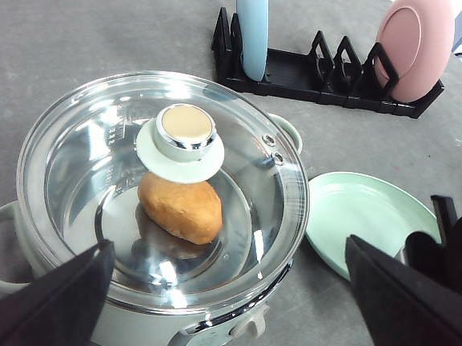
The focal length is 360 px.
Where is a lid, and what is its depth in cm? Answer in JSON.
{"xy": [85, 161], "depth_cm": 35.6}
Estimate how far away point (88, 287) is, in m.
0.104
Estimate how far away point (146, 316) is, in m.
0.243
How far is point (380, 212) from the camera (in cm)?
53.8
